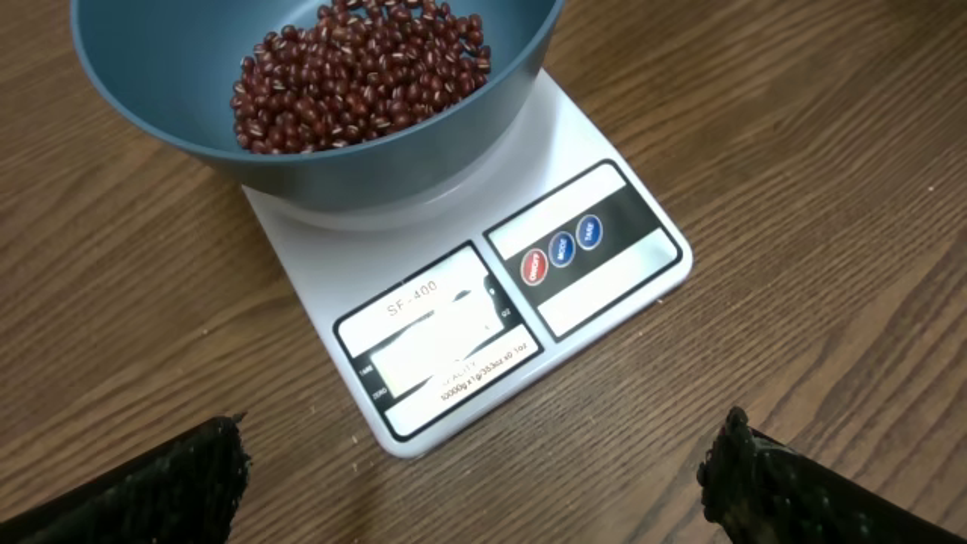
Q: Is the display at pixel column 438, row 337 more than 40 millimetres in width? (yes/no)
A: yes
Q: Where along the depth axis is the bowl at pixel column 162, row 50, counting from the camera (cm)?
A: 18.9 centimetres
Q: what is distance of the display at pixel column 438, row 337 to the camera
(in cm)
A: 19.8 centimetres
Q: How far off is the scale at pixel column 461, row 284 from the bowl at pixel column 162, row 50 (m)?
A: 0.148 metres
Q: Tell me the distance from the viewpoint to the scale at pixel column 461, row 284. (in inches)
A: 8.1 inches
